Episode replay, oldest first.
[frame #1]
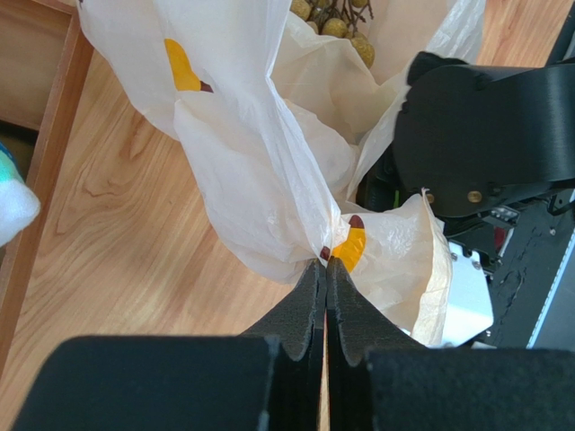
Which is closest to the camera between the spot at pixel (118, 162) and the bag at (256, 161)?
the bag at (256, 161)
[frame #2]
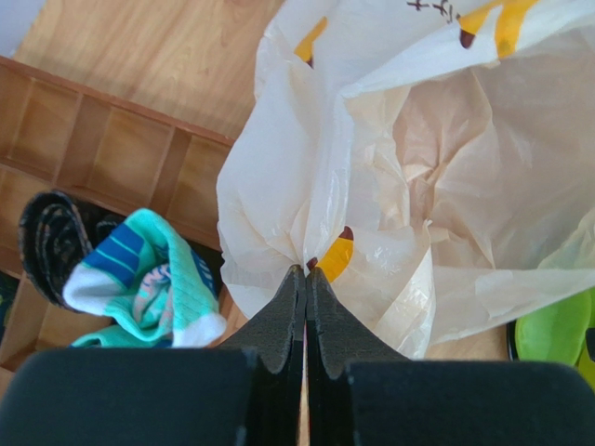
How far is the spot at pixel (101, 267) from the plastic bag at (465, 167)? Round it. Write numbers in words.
twenty-nine centimetres
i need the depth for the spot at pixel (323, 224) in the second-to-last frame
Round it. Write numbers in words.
fourteen centimetres
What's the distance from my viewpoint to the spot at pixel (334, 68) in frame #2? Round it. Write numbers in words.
fifteen centimetres
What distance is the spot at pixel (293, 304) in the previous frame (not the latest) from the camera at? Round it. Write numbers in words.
ten centimetres
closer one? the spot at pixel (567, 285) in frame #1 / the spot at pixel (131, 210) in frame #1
the spot at pixel (131, 210) in frame #1
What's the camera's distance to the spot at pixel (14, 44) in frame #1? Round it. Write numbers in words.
thirty-two centimetres
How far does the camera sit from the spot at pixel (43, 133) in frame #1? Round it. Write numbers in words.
twenty-nine centimetres
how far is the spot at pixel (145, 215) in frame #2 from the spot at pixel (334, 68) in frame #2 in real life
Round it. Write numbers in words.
twenty-one centimetres
